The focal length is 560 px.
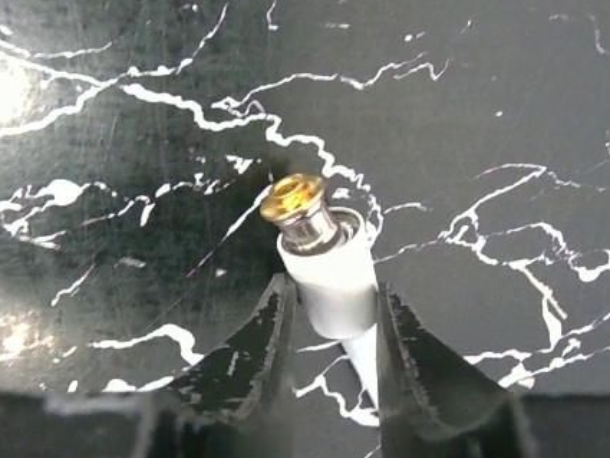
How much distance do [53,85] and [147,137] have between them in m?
0.022

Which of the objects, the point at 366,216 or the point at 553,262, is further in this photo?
the point at 553,262

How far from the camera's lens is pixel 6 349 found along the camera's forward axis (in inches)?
5.57

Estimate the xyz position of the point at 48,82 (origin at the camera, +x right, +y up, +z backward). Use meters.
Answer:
(-0.056, 0.032, -0.127)

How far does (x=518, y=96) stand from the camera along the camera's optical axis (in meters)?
0.164

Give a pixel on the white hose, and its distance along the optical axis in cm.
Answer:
(325, 283), 13.4 cm

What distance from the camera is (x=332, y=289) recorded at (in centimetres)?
13.5

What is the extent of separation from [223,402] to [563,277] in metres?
0.155

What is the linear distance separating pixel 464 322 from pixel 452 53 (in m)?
0.086

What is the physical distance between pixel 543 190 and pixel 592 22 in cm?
5.4

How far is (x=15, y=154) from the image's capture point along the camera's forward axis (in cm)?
12.9

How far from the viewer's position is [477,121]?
162 mm

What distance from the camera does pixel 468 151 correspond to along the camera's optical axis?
0.164 metres

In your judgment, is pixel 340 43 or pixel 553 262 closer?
pixel 340 43

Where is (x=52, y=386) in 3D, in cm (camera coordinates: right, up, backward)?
(-6.4, -4.0, -14.8)

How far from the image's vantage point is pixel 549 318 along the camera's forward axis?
195 mm

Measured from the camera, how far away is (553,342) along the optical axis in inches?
7.83

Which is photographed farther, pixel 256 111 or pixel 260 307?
pixel 256 111
